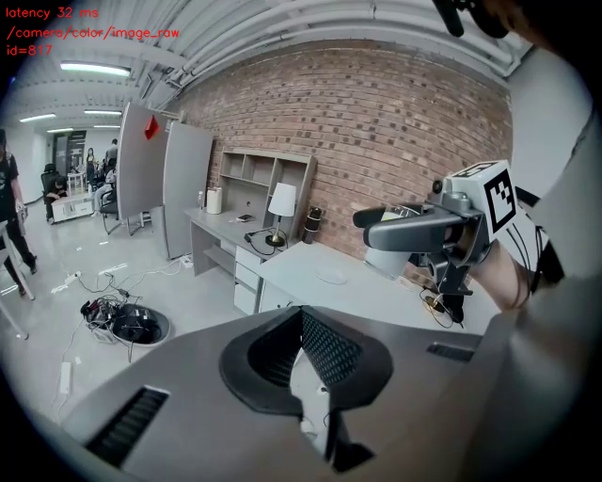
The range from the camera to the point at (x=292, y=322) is 3.5in.
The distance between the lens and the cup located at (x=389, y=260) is 5.2in.
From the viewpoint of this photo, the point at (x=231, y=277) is 57.5in away.
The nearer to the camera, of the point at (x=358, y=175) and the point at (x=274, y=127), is the point at (x=358, y=175).
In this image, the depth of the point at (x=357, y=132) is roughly 30.9in.
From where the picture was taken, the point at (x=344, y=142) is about 33.1in away.
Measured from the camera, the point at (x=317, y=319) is 3.2in away.
